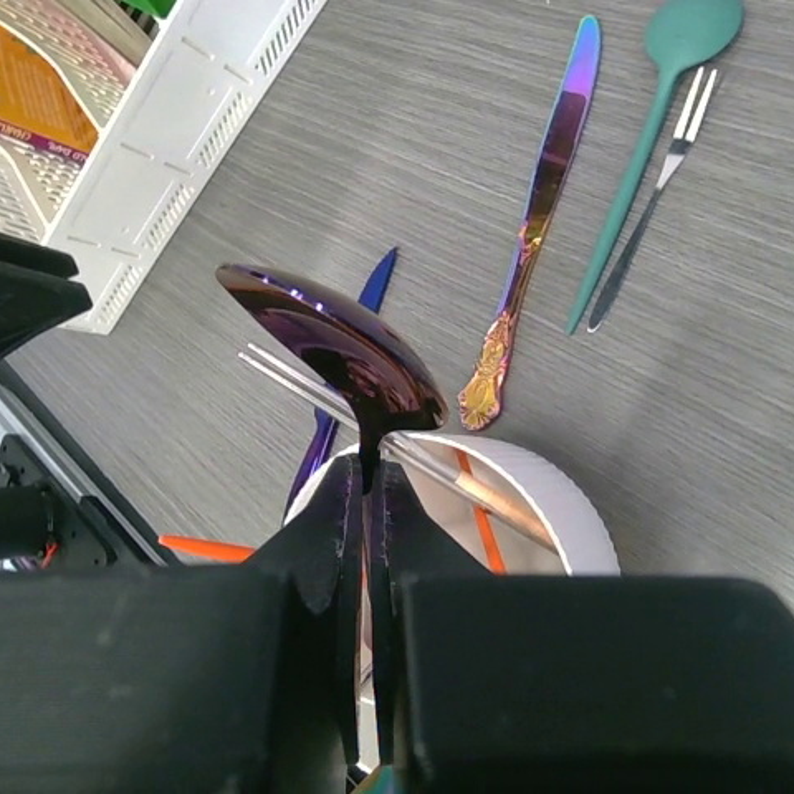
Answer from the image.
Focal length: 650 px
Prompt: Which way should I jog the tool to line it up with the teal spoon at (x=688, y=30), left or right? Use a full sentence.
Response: To center on the teal spoon at (x=688, y=30), the arm must translate right.

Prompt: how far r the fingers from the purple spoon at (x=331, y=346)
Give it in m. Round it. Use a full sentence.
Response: The distance separating the purple spoon at (x=331, y=346) from the fingertips is 0.04 metres.

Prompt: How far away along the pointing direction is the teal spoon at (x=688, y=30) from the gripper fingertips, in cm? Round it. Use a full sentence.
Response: Counting only the direction the gripper points, the teal spoon at (x=688, y=30) is ahead of the jaw tips by 25 centimetres.

